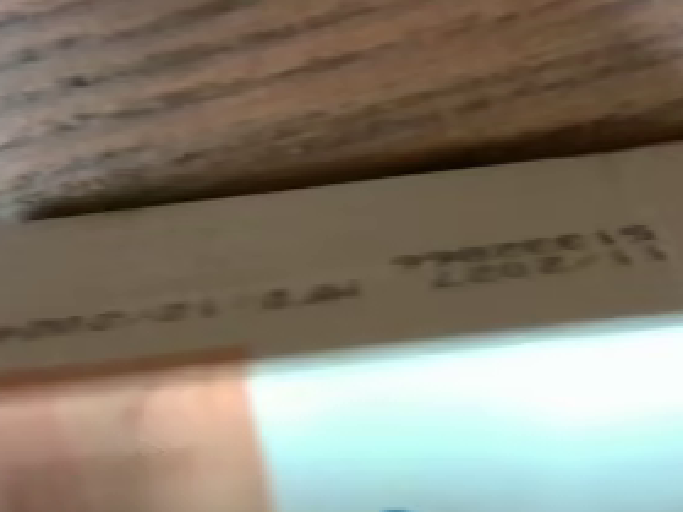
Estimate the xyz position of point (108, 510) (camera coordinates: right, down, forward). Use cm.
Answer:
(-1.6, 1.7, 5.4)

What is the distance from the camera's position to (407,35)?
0.08m

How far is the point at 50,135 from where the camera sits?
0.08m

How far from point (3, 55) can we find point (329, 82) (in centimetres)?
3.2

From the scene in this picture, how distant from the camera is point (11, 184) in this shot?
0.282 ft

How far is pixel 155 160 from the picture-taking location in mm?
84

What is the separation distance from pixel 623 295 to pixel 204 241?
37mm

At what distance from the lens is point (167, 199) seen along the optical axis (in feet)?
0.28

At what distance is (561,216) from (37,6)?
53 mm

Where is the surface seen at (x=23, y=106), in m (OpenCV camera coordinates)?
(-0.032, -0.015, 0.083)

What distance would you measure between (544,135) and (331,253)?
0.03 m

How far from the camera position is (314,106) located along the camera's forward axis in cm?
8.1

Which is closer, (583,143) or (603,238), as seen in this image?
(603,238)

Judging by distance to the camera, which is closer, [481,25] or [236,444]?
[236,444]

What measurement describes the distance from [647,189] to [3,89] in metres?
0.06

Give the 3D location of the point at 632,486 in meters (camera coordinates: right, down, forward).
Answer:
(0.020, 0.016, 0.051)

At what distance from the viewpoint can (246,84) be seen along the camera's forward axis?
8.1 centimetres

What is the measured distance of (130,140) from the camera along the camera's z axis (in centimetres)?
8.4

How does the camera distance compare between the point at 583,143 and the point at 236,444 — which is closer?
the point at 236,444

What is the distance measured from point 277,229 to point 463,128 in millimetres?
23

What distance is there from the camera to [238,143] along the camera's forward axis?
8.3 cm
